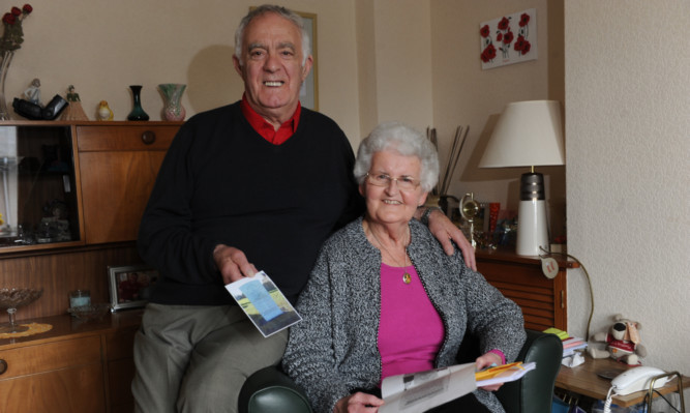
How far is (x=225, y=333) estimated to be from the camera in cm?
175

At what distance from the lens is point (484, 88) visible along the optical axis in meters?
3.28

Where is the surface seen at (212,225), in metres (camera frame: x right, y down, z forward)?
(-0.40, 0.06, 1.85)

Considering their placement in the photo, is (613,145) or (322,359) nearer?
(322,359)

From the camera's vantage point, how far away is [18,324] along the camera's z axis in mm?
2596

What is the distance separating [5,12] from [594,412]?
287cm

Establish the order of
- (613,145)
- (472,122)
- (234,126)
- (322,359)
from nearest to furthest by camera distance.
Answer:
(322,359)
(234,126)
(613,145)
(472,122)

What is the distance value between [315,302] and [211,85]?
179 cm

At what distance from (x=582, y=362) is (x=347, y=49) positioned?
2156mm

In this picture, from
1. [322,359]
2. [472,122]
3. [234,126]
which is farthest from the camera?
[472,122]

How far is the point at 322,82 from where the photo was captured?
347 cm

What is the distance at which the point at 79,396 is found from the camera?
97.5 inches

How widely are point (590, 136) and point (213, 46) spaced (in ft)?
6.12

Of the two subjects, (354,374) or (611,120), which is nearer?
(354,374)

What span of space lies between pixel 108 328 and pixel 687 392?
224cm

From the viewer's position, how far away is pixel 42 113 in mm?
2520

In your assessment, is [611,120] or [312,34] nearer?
[611,120]

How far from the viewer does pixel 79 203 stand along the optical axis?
2.55 m

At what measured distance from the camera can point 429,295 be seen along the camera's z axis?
5.82 ft

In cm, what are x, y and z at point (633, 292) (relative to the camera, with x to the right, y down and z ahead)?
(109, 32, 229)

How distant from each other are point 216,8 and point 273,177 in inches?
62.6

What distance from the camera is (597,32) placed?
7.69 feet

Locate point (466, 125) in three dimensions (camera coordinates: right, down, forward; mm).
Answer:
(678, -452, 3404)
